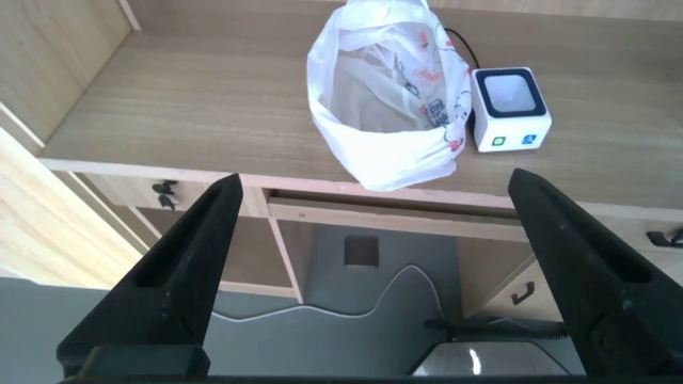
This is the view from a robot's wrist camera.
Is the distance from the camera to point 351,333 smaller than the distance from the camera to point 386,206? -> No.
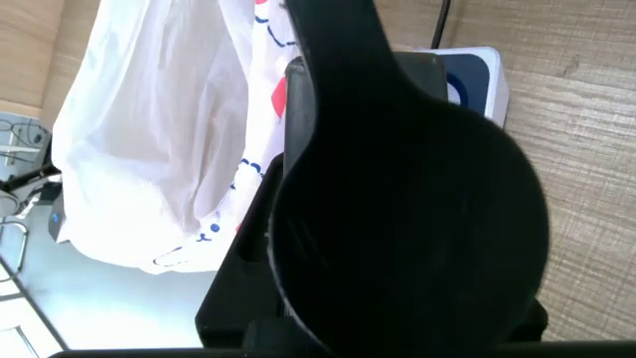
Is the distance from the camera to point 133,43 smaller than the distance from the camera to point 425,32? -> No.
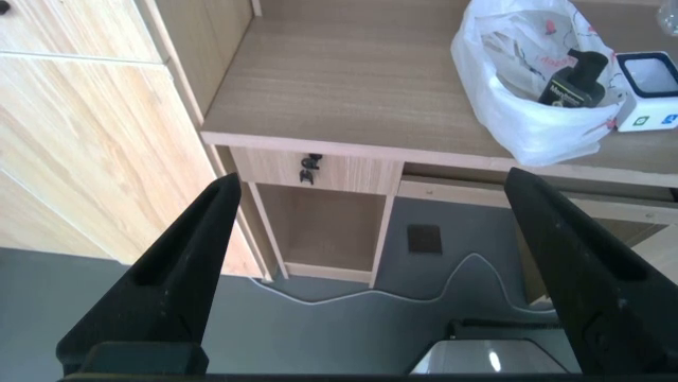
Is the distance from the camera to point 152,306 smaller than the distance from the camera to point 106,157? -> Yes.
